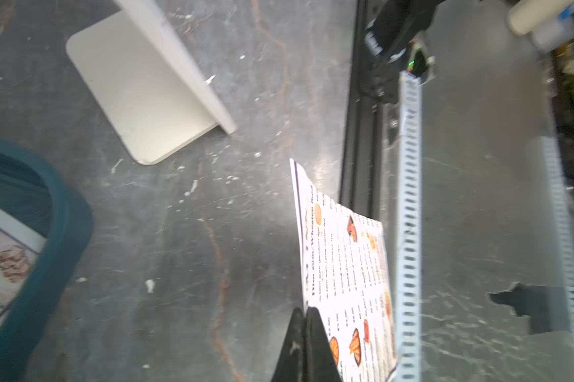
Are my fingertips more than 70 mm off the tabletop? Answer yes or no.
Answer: yes
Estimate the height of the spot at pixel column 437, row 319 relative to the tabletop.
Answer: 0 mm
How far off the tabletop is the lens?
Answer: 262 mm
